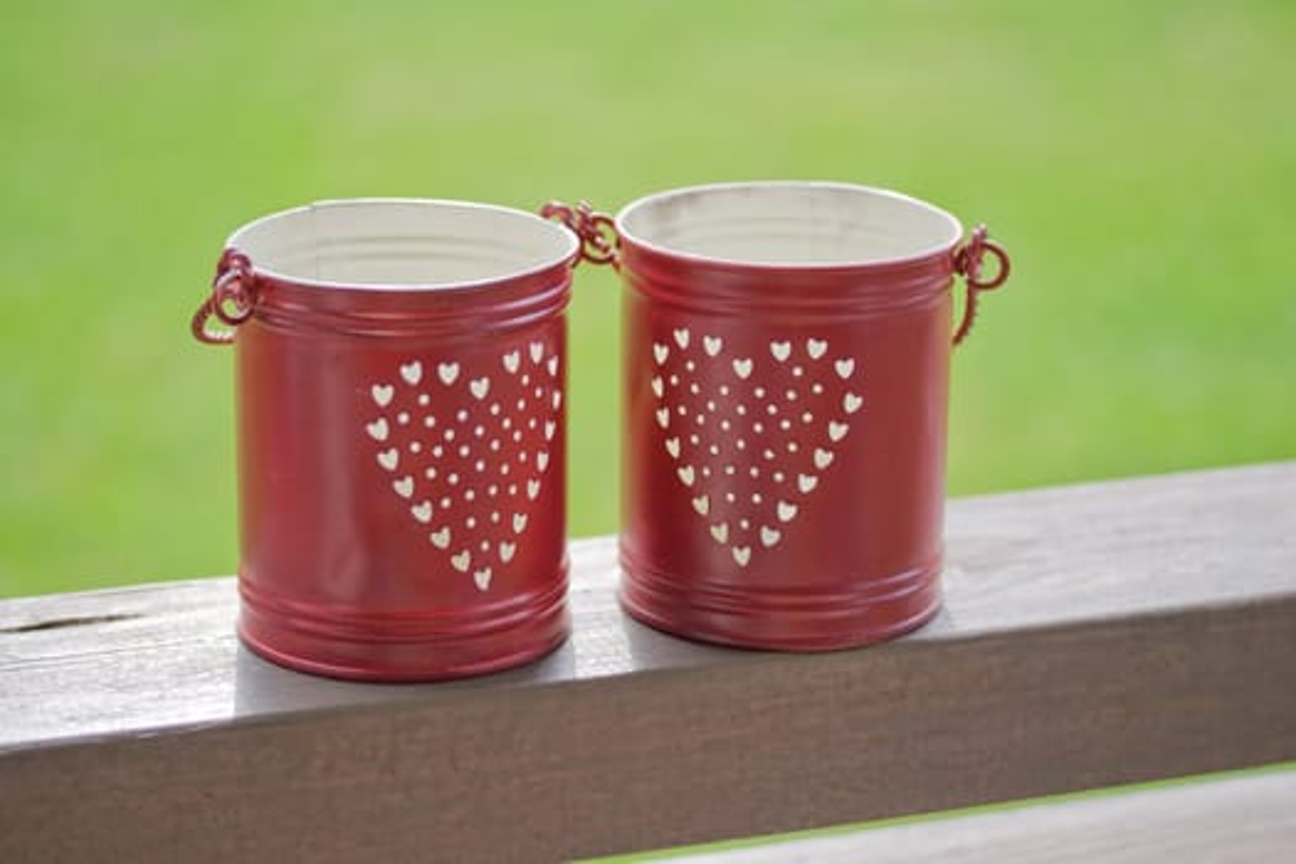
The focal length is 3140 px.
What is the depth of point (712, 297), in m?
0.73
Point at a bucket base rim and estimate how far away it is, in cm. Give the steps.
Position in the image: (406, 643)
Edges: (243, 643), (569, 635)
Size in pixels = sqrt((569 - 243)^2 + (643 - 635)^2) = 326 px
True size ≈ 7.6 cm
Depth = focal length * true size / size in pixels = 3140 * 7.6 / 326 = 73.2 cm
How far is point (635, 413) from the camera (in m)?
0.76
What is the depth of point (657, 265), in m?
0.73
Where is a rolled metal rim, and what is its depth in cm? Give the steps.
Position in the image: (403, 245)
Edges: (228, 243), (578, 245)
Size in pixels = sqrt((578 - 228)^2 + (245 - 243)^2) = 350 px
True size ≈ 8.5 cm
Depth = focal length * true size / size in pixels = 3140 * 8.5 / 350 = 76.3 cm
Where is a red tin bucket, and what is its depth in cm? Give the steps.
Position in the image: (401, 433)
Edges: (391, 201), (411, 675)
Size in pixels = sqrt((411 - 391)^2 + (675 - 201)^2) = 474 px
True size ≈ 10.9 cm
Depth = focal length * true size / size in pixels = 3140 * 10.9 / 474 = 72.2 cm
